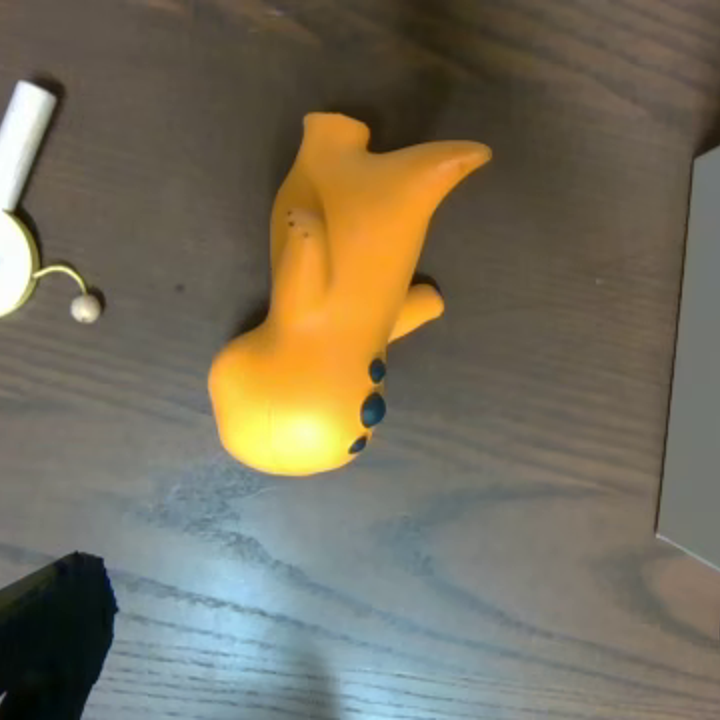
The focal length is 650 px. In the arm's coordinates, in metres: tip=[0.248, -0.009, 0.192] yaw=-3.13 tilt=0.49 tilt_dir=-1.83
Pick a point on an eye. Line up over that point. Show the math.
Eye: pixel (375, 407)
Spot straight below the gripper: (349, 456)
Gap right in the picture ≈ 0.009 m
Gap up in the picture ≈ 0.018 m
Picture right, in the arm's axes = (cos(yaw), sin(yaw)) = (cos(-3.13), sin(-3.13)) = (-1.000, -0.012)
Picture up, in the arm's axes = (-sin(yaw), cos(yaw)) = (0.012, -1.000)
Move = gap right × picture right + gap up × picture up = 0.009 × (-1.000, -0.012) + 0.018 × (0.012, -1.000) = (-0.009, -0.018) m
Target = tip + move = (0.248, -0.009) + (-0.009, -0.018) = (0.239, -0.027) m
Length of the move = √((-0.009)² + (-0.018)²) = 0.02012 m
Lined up already (within 0.02 m)? 0.02012 ≥ 0.02, so no
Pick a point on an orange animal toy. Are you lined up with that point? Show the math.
Orange animal toy: pixel (299, 371)
Spot straight below the gripper: (349, 456)
Gap right in the picture ≈ -0.019 m
Gap up in the picture ≈ 0.031 m
Picture right, in the arm's axes = (cos(yaw), sin(yaw)) = (cos(-3.13), sin(-3.13)) = (-1.000, -0.012)
Picture up, in the arm's axes = (-sin(yaw), cos(yaw)) = (0.012, -1.000)
Move = gap right × picture right + gap up × picture up = -0.019 × (-1.000, -0.012) + 0.031 × (0.012, -1.000) = (0.019, -0.031) m
Target = tip + move = (0.248, -0.009) + (0.019, -0.031) = (0.267, -0.040) m
Length of the move = √(0.019² + (-0.031)²) = 0.036 m
Lined up (within 0.02 m)? 0.036 ≥ 0.02, so no
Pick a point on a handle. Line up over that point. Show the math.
Handle: pixel (33, 103)
Spot straight below the gripper: (349, 456)
Gap right in the picture ≈ -0.130 m
Gap up in the picture ≈ 0.141 m
Picture right, in the arm's axes = (cos(yaw), sin(yaw)) = (cos(-3.13), sin(-3.13)) = (-1.000, -0.012)
Picture up, in the arm's axes = (-sin(yaw), cos(yaw)) = (0.012, -1.000)
Move = gap right × picture right + gap up × picture up = -0.130 × (-1.000, -0.012) + 0.141 × (0.012, -1.000) = (0.132, -0.139) m
Target = tip + move = (0.248, -0.009) + (0.132, -0.139) = (0.380, -0.148) m
Length of the move = √(0.132² + (-0.139)²) = 0.192 m
Lined up already (within 0.02 m)? 0.192 ≥ 0.02, so no
